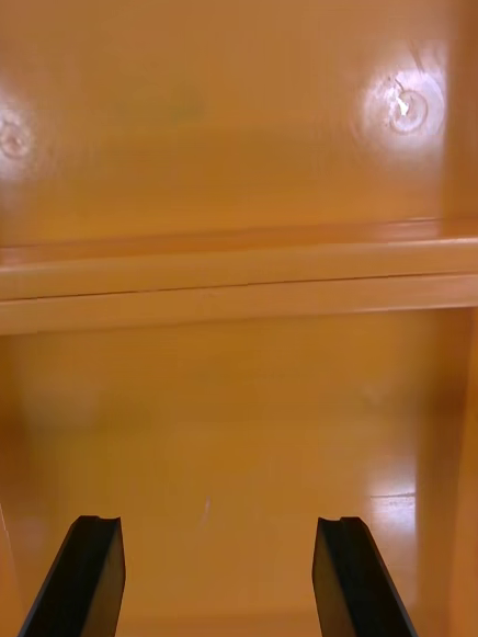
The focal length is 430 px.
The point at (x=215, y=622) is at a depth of 30 cm.
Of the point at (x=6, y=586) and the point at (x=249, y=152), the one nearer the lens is the point at (x=249, y=152).
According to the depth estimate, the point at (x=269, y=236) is 22 cm from the camera.
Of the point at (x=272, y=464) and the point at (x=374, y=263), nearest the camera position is the point at (x=374, y=263).
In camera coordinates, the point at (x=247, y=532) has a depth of 29 cm.
